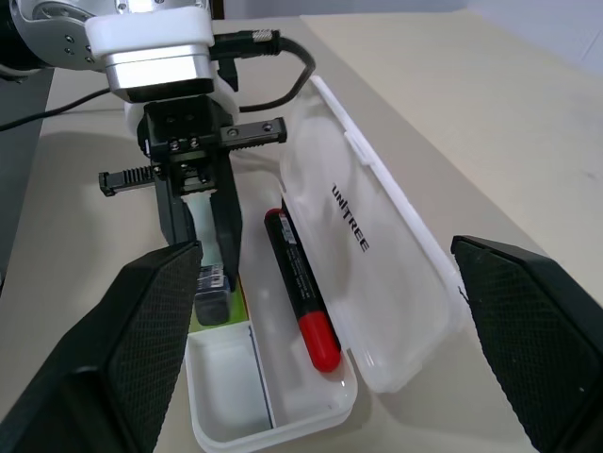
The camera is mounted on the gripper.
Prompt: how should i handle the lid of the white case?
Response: swing it gently on its hinge and make sure nothing is sticking out before you close it.

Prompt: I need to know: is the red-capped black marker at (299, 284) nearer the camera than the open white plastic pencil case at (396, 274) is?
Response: No.

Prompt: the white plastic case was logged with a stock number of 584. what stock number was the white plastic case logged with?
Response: the white plastic case was logged with stock number 584.

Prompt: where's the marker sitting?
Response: it's lying inside the open white plastic case, next to the hinged lid.

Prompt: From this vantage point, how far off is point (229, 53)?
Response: About 6.9 inches.

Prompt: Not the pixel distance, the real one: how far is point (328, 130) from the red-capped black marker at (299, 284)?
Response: About 3.8 inches.

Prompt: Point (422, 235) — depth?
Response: About 5.9 inches.

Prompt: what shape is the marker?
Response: it's a long, slim cylinder.

